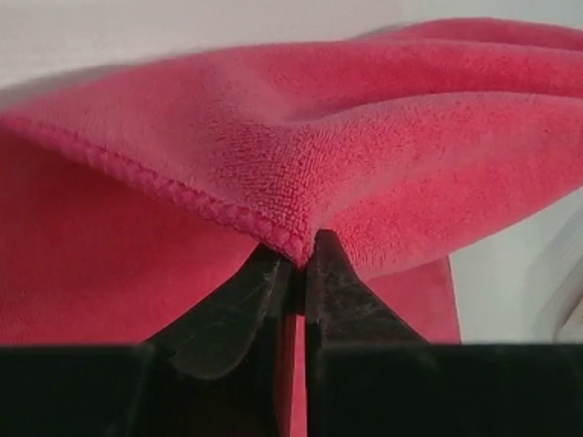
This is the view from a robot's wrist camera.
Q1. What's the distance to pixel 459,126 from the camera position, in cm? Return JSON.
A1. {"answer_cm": 19.6}

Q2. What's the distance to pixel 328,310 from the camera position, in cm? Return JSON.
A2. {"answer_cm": 9.1}

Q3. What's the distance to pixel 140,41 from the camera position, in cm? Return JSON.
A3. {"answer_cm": 21.9}

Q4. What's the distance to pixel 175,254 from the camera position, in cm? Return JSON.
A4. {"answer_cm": 22.4}

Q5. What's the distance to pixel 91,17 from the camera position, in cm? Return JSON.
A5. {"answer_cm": 20.4}

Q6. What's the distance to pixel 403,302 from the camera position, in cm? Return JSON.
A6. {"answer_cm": 34.5}

